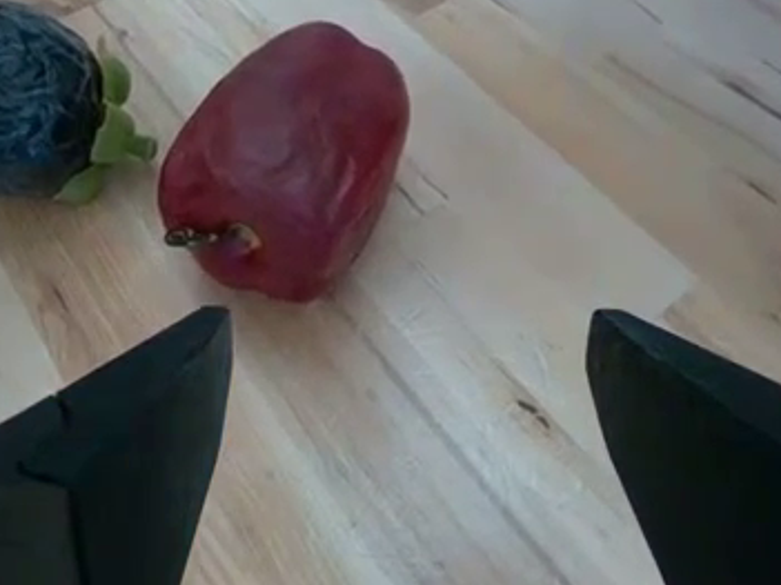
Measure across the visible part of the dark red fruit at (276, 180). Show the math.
Real size ≈ 8.2 cm
Endpoints: (212, 277), (368, 44)
Size in pixels = √((368 - 212)² + (277 - 44)²) = 280 px
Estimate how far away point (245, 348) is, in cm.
21.2
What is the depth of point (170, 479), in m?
0.082
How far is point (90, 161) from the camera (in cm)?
22.7
